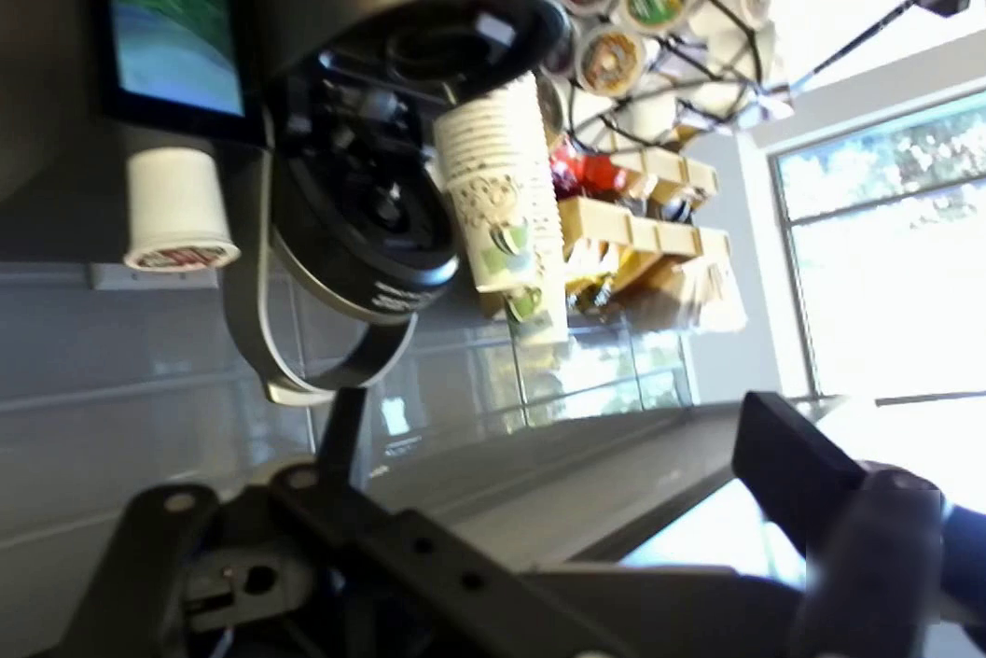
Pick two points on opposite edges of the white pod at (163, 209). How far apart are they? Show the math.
True span: about 4.2 cm
Edge pixels: (128, 209), (225, 209)
Span in the image = 225 - 128 = 97 px
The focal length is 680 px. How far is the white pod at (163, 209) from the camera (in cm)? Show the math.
Distance = focal length * true span / span in the image = 680 * 4.2 / 97 = 29.4 cm
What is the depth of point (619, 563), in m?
0.511
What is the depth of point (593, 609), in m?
0.088
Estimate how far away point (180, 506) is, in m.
0.105
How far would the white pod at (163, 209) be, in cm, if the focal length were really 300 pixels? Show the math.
Distance = focal length * true span / span in the image = 300 * 4.2 / 97 = 13.0 cm
